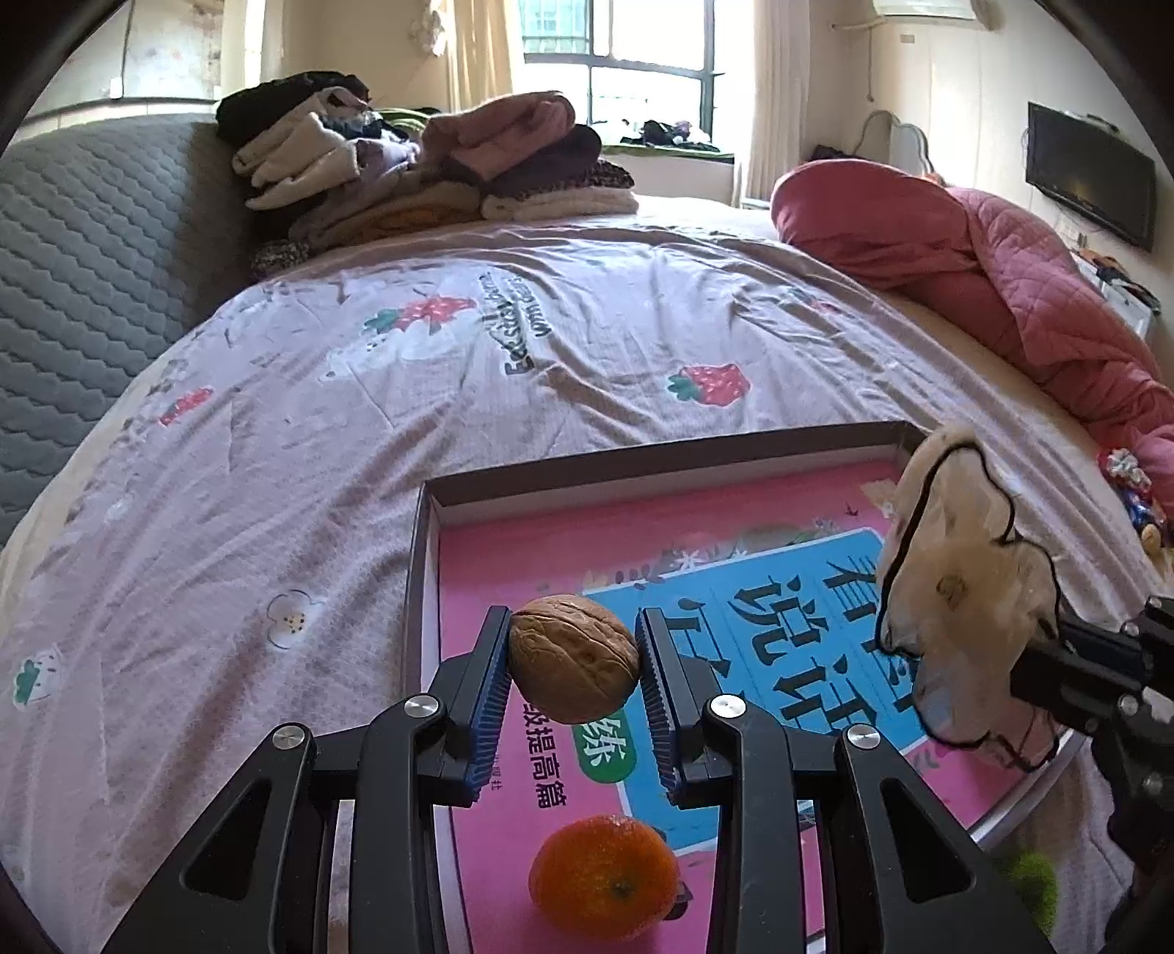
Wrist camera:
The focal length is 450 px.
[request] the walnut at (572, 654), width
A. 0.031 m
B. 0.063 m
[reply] A
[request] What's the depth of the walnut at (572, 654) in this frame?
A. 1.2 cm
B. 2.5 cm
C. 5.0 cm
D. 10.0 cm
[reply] D
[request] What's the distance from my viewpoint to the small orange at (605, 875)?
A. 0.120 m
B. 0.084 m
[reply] B
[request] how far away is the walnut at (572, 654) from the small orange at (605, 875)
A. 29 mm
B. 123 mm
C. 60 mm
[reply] C
